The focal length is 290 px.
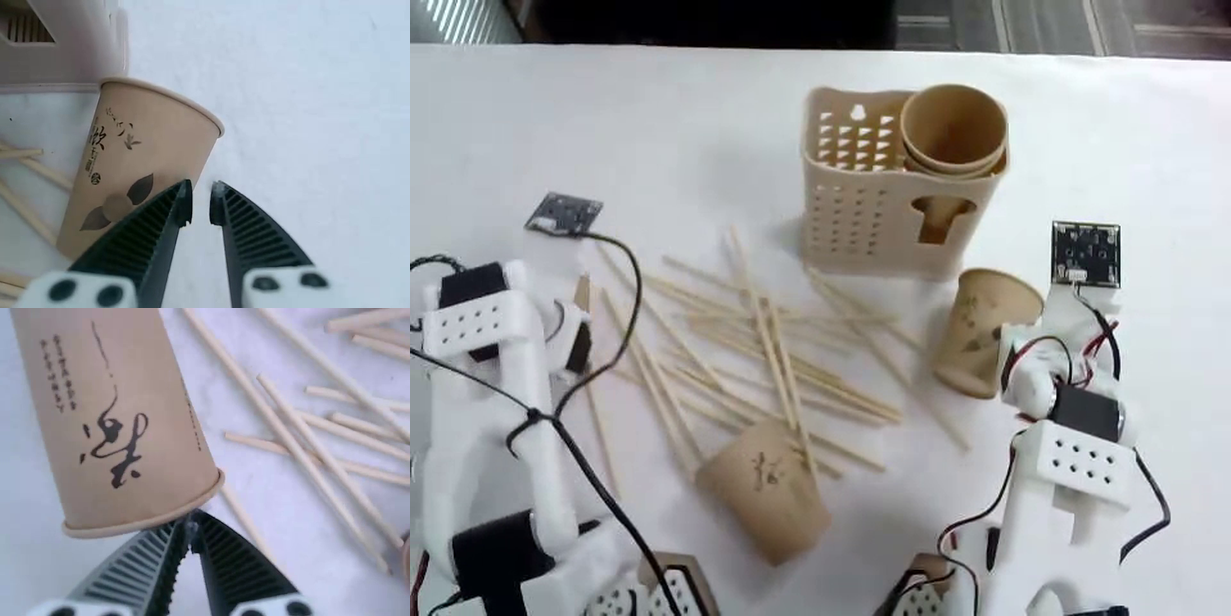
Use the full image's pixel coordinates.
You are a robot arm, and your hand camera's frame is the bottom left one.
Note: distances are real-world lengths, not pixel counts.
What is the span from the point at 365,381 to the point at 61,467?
5.52 inches

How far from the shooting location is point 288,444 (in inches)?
5.72

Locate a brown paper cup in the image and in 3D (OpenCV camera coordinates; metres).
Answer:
(115, 417), at (-0.029, -0.014, 0.102)

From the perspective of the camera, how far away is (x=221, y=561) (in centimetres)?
10.1

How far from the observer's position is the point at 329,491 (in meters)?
0.157

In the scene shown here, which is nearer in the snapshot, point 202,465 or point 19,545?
point 202,465

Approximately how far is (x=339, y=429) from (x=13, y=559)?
207 mm

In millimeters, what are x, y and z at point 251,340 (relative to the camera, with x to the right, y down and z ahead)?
(24, -54, 133)

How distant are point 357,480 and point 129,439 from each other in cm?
12.5

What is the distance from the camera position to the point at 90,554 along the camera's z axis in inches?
7.15

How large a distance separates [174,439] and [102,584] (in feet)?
0.180

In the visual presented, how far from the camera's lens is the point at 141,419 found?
0.344ft

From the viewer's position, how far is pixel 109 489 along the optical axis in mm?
105

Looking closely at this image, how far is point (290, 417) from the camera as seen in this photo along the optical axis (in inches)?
5.54

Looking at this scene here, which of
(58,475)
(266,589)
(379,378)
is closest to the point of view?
(266,589)

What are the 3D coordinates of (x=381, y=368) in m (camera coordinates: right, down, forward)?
(0.085, -0.042, 0.136)

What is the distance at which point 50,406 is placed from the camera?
105mm

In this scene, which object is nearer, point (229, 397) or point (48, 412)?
point (48, 412)
